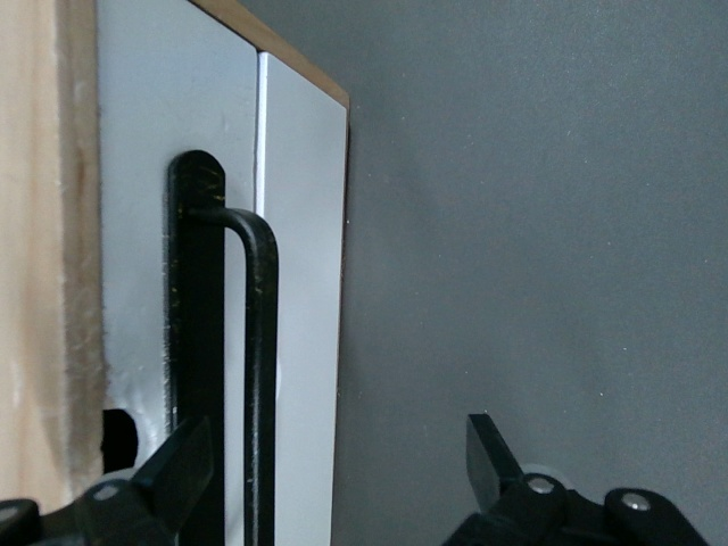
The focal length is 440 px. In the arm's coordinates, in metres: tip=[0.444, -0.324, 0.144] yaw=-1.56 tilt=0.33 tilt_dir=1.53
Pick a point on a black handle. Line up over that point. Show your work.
Black handle: at (259, 375)
Spot straight below the gripper: (424, 349)
Error right in the picture ≈ -0.028 m
Error up in the picture ≈ 0.026 m, after correcting for the viewing angle (in raw pixels, the point is below the landing spot)
Picture right, in the arm's axes = (cos(yaw), sin(yaw)) = (cos(-1.56), sin(-1.56)) = (0.011, -1.000)
Picture up, in the arm's axes = (-sin(yaw), cos(yaw)) = (1.000, 0.011)
Move = error right × picture right + error up × picture up = -0.028 × (0.011, -1.000) + 0.026 × (1.000, 0.011) = (0.026, 0.028) m
Target = tip + move = (0.444, -0.324) + (0.026, 0.028) = (0.470, -0.296) m
Distance to move = √(0.026² + 0.028²) = 0.038 m
Lined up before moving (within 0.02 m)? 0.038 ≥ 0.02, so no
